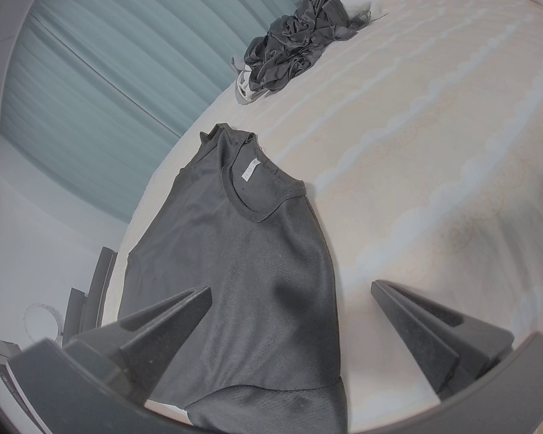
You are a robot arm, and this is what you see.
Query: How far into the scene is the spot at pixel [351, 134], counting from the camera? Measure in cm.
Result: 14.2
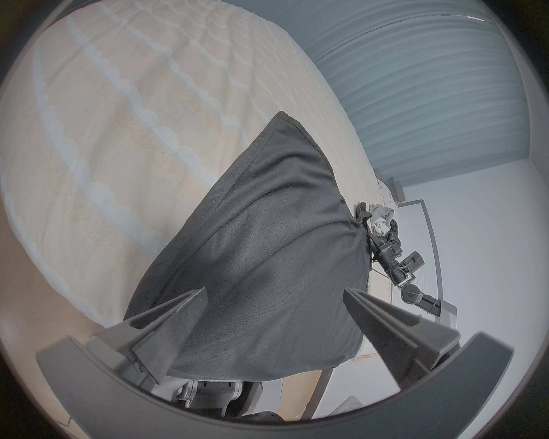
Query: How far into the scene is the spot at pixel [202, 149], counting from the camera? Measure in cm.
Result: 13.2
